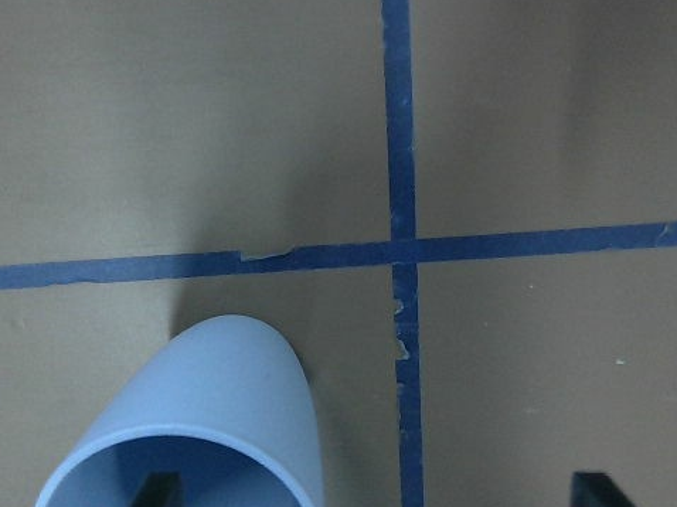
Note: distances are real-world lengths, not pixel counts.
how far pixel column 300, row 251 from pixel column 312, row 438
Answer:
Approx. 3.1 in
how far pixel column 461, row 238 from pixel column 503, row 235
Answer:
Approx. 0.6 in
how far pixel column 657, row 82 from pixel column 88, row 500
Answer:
Approx. 9.4 in
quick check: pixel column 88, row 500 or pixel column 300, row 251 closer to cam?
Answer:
Pixel column 88, row 500
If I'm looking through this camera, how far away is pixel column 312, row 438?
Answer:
Approx. 8.1 in
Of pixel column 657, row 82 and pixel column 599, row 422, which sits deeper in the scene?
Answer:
Pixel column 599, row 422
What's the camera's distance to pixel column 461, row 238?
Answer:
Approx. 10.1 in
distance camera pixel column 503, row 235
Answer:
Approx. 10.1 in
